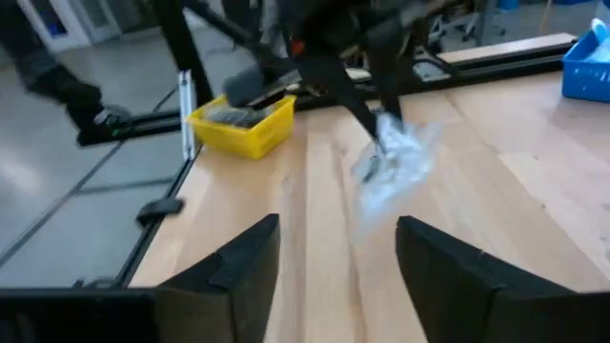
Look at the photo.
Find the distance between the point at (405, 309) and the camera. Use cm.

24.1

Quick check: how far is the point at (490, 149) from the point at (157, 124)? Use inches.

21.9

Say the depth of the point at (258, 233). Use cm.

8.8

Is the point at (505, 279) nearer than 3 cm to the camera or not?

no

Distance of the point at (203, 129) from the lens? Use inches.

18.3

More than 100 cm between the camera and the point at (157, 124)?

no

